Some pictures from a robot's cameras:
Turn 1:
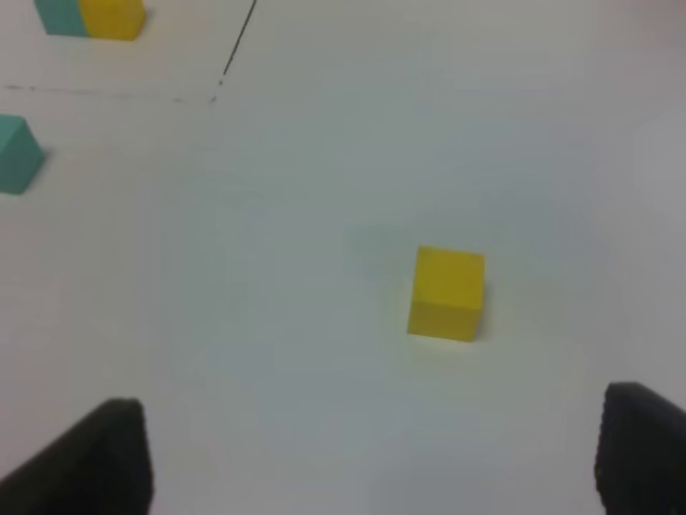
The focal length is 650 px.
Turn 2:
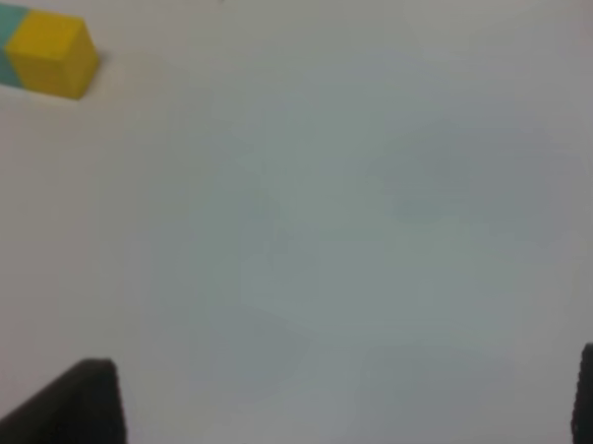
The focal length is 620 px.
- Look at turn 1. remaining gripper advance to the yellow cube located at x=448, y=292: 24.2 centimetres
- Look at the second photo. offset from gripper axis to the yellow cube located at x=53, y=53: 16.9 centimetres left and 2.0 centimetres up
